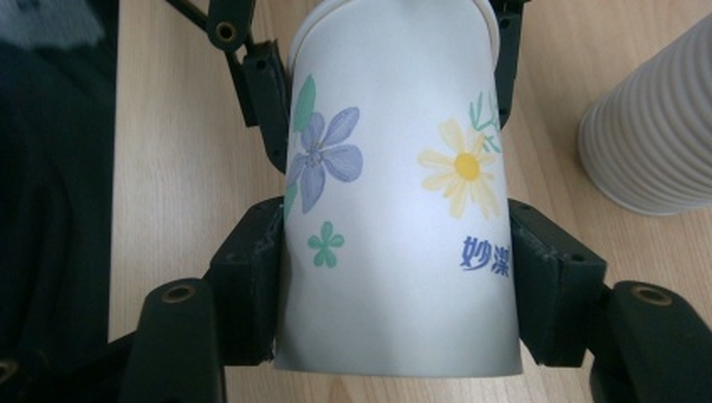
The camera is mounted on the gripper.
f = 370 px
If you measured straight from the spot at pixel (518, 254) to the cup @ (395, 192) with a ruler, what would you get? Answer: 3.4 cm.
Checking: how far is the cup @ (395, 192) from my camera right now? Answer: 7.1 cm.
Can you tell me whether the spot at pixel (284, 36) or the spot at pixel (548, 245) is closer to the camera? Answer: The spot at pixel (548, 245).
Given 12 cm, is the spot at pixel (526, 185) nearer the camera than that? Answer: No.
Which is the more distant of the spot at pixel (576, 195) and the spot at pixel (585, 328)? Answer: The spot at pixel (576, 195).
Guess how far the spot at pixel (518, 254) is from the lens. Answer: 8.3 cm.
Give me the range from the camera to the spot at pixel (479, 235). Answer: 7.4 cm.
